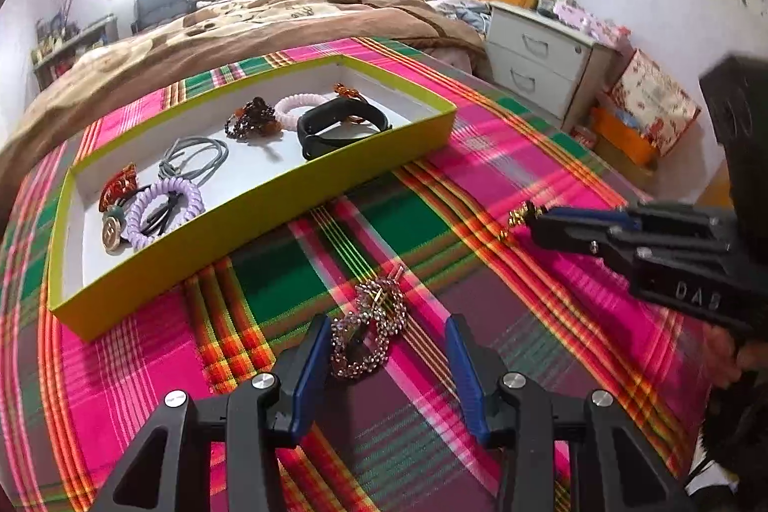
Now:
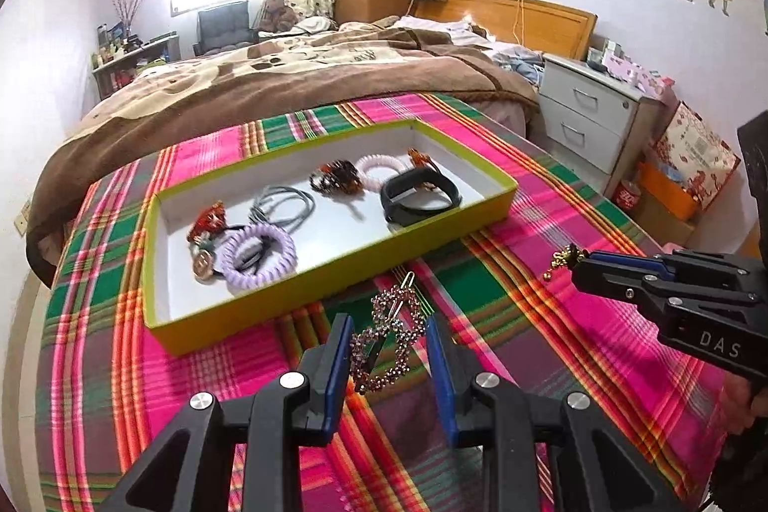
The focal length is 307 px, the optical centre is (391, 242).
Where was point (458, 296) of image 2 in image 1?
[390, 235]
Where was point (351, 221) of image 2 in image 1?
[265, 162]
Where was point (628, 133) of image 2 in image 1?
[581, 78]
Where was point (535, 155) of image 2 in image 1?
[479, 88]
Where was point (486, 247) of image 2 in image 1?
[423, 178]
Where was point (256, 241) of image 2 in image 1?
[164, 198]
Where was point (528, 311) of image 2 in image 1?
[478, 249]
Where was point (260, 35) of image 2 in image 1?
[198, 5]
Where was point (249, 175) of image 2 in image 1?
[164, 132]
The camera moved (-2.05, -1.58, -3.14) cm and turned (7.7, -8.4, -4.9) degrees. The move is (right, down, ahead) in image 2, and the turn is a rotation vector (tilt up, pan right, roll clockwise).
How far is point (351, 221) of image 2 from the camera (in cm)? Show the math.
In image 1: (265, 162)
Lens distortion: too large to triangulate
Depth by eye ≈ 23.8 cm
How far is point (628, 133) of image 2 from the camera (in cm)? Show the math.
In image 1: (581, 78)
Lens distortion: too large to triangulate
Depth by eye ≈ 71.9 cm
